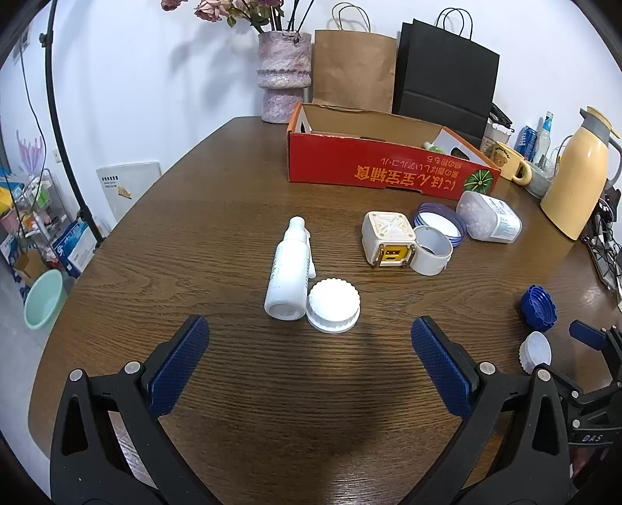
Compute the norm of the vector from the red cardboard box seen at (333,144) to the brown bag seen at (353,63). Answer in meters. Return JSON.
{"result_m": 0.371}
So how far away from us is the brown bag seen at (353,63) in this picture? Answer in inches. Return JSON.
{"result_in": 17.5}
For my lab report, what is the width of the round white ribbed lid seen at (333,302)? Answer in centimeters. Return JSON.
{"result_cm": 3.7}
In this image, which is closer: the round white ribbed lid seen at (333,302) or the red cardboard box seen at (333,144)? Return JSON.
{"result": "round white ribbed lid"}
